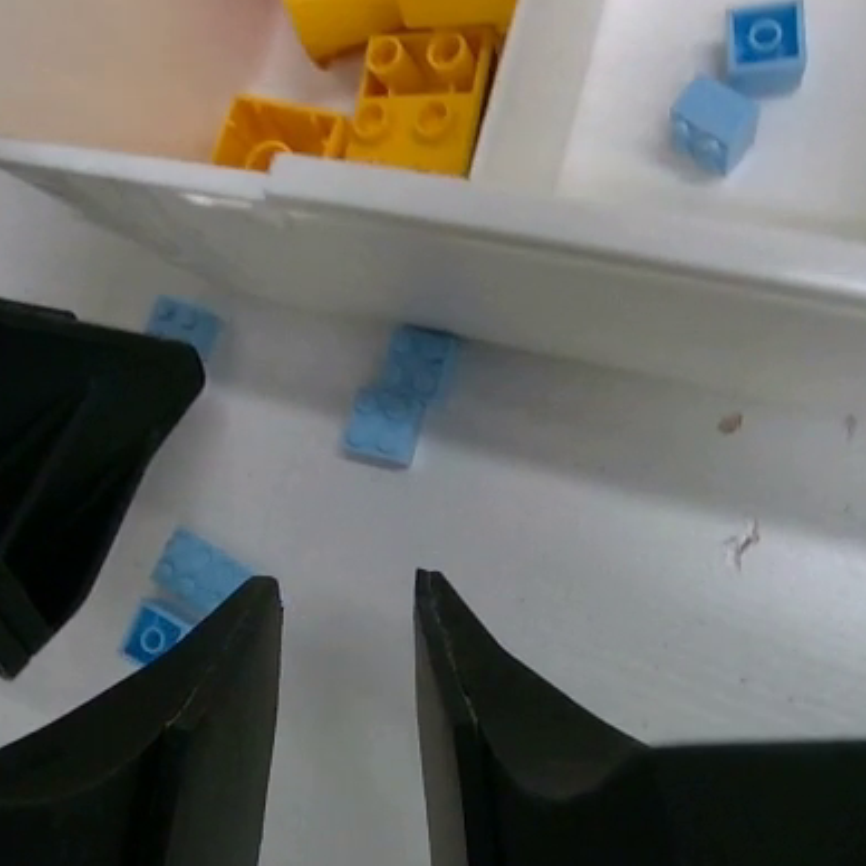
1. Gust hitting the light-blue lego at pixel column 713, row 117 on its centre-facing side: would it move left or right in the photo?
Right
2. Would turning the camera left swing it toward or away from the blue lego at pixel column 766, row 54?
Away from
